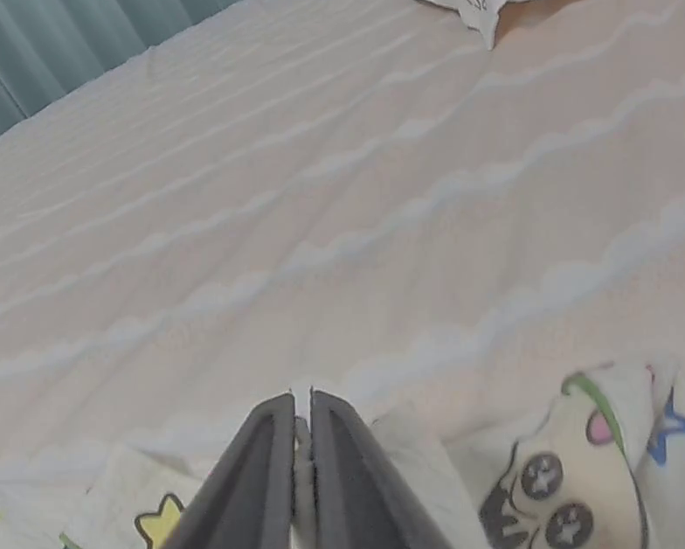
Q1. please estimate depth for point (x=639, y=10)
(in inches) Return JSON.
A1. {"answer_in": 10.6}

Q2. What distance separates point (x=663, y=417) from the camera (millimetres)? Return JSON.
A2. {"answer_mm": 115}

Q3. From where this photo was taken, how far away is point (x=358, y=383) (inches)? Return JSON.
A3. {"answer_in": 7.0}

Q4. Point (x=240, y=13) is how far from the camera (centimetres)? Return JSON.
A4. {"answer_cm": 83.2}

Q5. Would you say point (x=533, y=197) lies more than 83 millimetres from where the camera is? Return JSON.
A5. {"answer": true}

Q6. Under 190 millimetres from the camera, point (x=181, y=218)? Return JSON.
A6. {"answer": false}

